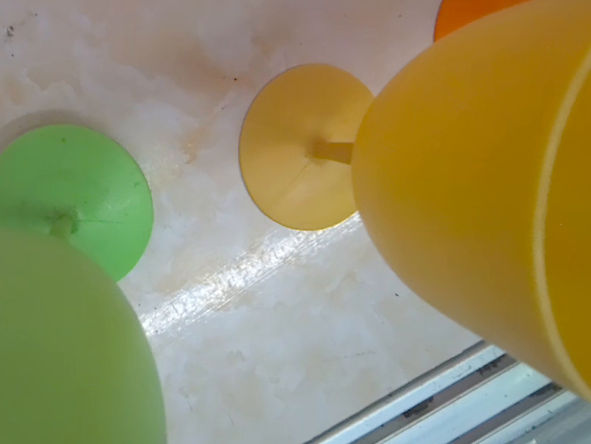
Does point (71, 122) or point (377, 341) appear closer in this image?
point (71, 122)

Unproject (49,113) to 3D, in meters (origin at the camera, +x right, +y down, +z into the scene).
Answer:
(-0.108, -0.045, 0.201)

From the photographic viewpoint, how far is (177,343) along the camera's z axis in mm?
244

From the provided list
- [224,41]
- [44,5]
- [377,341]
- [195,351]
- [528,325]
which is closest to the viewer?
[528,325]

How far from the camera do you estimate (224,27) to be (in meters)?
0.227

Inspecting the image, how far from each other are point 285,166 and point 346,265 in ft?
0.196

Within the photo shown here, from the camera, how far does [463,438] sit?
0.321 m

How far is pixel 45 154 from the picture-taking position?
0.653 ft

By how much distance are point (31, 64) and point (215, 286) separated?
129mm

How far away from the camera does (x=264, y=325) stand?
260 mm

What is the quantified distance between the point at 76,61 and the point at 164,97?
0.042 m

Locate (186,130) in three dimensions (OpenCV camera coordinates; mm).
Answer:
(-51, -40, 227)

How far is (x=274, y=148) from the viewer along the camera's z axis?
245 millimetres

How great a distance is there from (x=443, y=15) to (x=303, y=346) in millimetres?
168

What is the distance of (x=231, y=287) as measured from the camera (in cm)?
25.0

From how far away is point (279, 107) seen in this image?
243mm

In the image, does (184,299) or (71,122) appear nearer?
(71,122)

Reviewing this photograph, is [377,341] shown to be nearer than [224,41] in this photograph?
No

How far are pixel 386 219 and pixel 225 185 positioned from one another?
0.120 metres

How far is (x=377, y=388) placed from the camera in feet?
0.962

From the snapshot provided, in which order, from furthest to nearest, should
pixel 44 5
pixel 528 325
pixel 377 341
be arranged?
pixel 377 341 > pixel 44 5 > pixel 528 325

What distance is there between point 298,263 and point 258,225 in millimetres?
28

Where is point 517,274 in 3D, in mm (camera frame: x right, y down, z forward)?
(34, 8, 95)
